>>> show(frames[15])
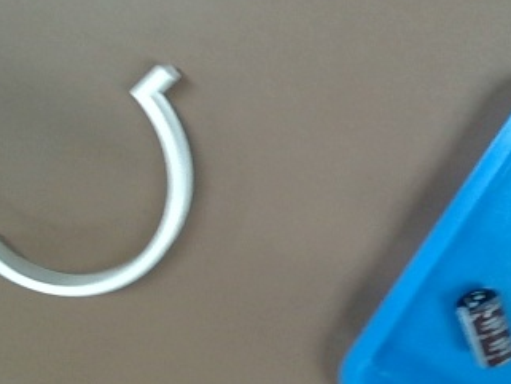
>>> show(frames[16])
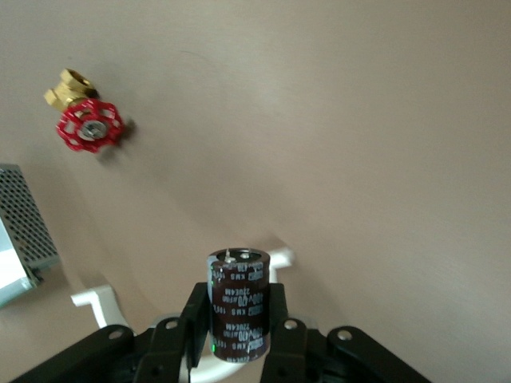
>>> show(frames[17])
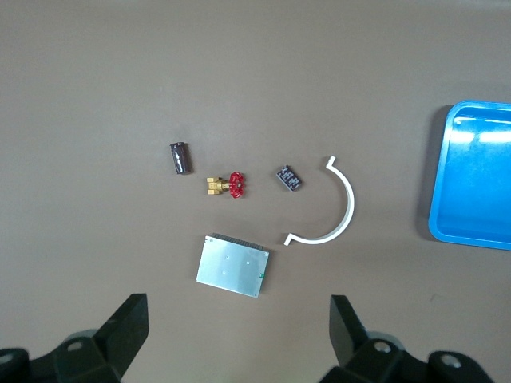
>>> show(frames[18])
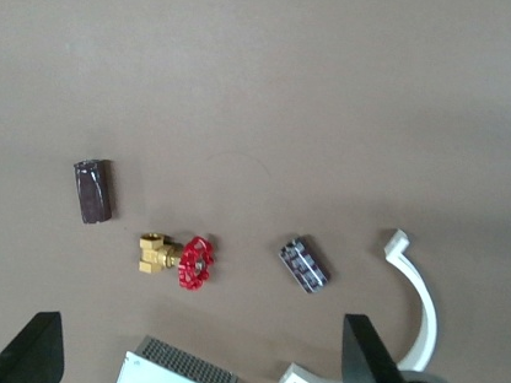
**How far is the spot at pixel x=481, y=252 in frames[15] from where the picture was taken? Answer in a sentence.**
From the lens, the spot at pixel x=481, y=252 in frames[15] is about 40.8 cm away.

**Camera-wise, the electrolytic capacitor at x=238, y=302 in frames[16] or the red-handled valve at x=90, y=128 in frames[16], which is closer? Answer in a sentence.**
Checking the electrolytic capacitor at x=238, y=302 in frames[16] against the red-handled valve at x=90, y=128 in frames[16], the one with less depth is the electrolytic capacitor.

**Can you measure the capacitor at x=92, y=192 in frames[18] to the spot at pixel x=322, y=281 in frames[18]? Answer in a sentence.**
Measured in 3D, the distance from the capacitor at x=92, y=192 in frames[18] to the spot at pixel x=322, y=281 in frames[18] is 23.8 cm.

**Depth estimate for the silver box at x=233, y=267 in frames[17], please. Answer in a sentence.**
Seen from the camera, the silver box at x=233, y=267 in frames[17] lies at a depth of 61.6 cm.

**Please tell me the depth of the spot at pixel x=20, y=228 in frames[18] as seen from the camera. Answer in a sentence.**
The estimated depth of the spot at pixel x=20, y=228 in frames[18] from the camera is 51.5 cm.

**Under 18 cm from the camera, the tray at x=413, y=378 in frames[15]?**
No

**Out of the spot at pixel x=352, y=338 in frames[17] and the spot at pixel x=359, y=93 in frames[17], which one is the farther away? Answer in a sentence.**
Between the spot at pixel x=352, y=338 in frames[17] and the spot at pixel x=359, y=93 in frames[17], the more distant from the lens is the spot at pixel x=359, y=93 in frames[17].

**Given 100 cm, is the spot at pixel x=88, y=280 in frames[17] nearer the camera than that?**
Yes

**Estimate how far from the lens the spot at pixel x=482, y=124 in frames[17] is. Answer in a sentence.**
Relative to the camera, the spot at pixel x=482, y=124 in frames[17] sits at a depth of 58.2 cm.

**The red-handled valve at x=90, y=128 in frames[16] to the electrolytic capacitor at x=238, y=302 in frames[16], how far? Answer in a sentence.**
The 3D distance between the red-handled valve at x=90, y=128 in frames[16] and the electrolytic capacitor at x=238, y=302 in frames[16] comes to 20.4 cm.

